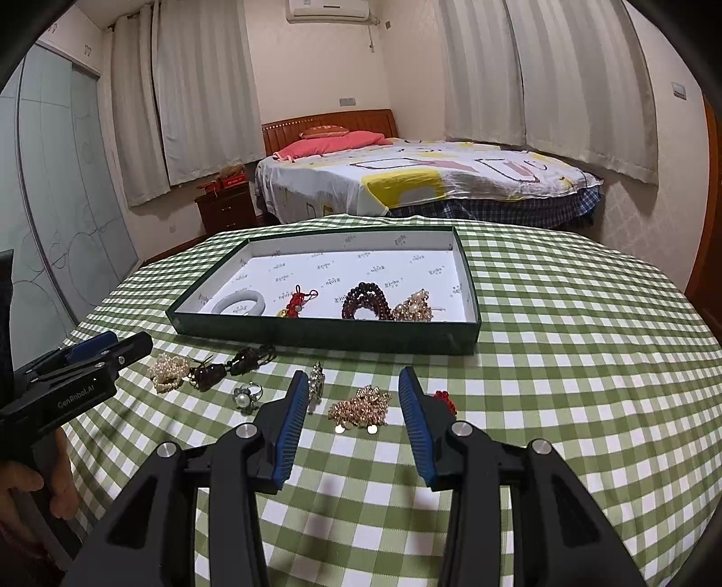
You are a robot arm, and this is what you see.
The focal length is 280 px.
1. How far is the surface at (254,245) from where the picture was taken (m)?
0.440 m
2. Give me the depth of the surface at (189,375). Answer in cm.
23.7 cm
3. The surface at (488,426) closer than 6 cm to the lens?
No
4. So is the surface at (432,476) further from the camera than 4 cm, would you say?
Yes
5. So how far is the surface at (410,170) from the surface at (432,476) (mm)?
699 mm
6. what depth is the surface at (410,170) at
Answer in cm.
62.5 cm
